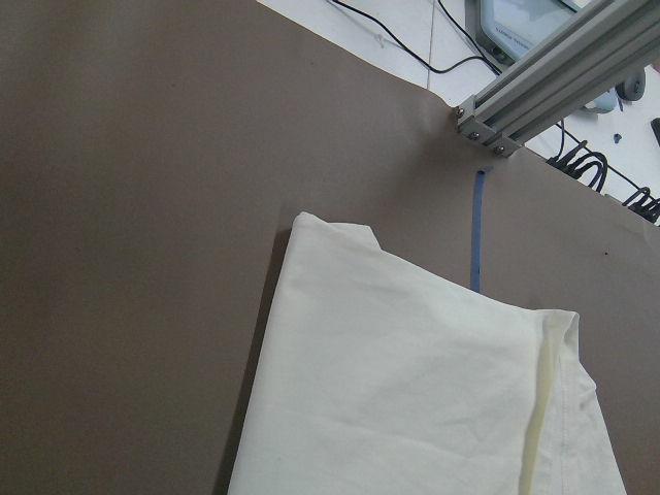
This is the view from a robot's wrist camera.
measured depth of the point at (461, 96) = 668 millimeters
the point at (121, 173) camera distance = 296 millimeters
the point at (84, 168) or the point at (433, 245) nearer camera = the point at (84, 168)
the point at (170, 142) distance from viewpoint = 319 millimeters
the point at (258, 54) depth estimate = 380 millimeters
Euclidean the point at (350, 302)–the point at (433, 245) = 102 millimeters
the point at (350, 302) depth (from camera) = 344 millimeters
